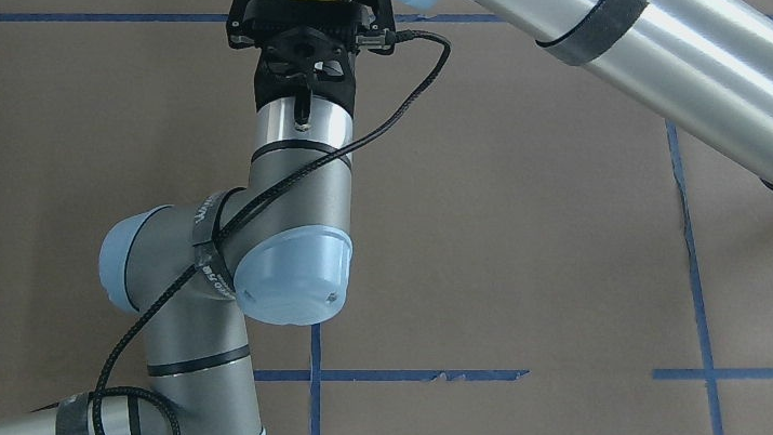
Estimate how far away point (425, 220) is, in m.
0.815
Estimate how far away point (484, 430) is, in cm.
73.9
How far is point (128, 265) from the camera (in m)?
0.552
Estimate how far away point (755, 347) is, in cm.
76.8
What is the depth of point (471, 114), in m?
0.857
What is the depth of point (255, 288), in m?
0.484
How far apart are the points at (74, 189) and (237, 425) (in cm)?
38.7
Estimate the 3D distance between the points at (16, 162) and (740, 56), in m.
0.716
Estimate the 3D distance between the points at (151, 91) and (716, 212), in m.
0.638
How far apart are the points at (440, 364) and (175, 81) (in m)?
0.421
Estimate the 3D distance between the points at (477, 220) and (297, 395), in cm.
26.0
